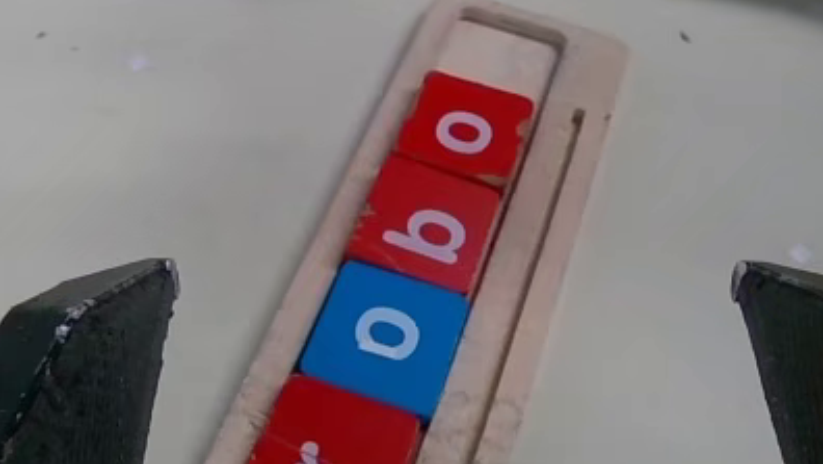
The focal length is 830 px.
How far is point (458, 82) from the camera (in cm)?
22.5
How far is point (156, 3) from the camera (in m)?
0.24
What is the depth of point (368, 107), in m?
0.23
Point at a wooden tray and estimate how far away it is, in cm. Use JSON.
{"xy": [558, 217], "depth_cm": 20.9}
